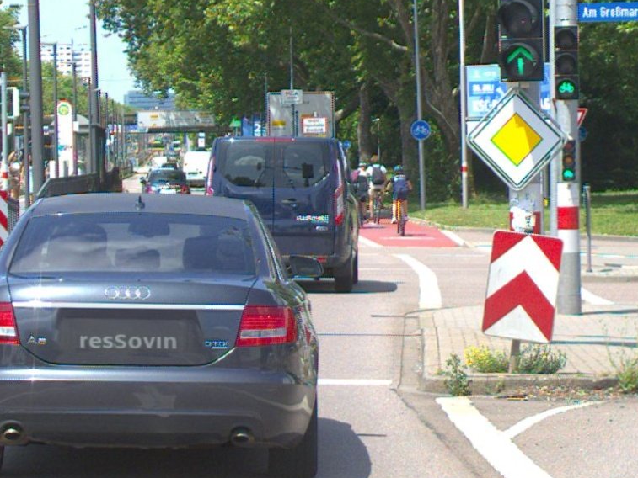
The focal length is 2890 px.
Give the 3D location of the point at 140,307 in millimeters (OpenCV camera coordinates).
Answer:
(-822, 313, 13280)

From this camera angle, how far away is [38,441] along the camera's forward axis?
13311 mm

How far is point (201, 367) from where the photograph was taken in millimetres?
13266

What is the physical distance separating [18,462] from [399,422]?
437cm

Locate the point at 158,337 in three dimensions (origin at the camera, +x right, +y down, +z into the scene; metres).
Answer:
(-0.74, 0.45, 13.33)

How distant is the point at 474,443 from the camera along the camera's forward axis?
1665cm

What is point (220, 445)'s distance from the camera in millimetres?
13276

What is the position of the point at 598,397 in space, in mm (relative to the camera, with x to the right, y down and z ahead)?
(1938, 1094, 20089)

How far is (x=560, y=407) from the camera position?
1983cm

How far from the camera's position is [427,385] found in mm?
21156

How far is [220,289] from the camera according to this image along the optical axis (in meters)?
13.3

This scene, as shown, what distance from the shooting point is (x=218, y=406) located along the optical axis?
13.2 m

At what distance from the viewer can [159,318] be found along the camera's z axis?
13.2 meters

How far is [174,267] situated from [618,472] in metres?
2.71
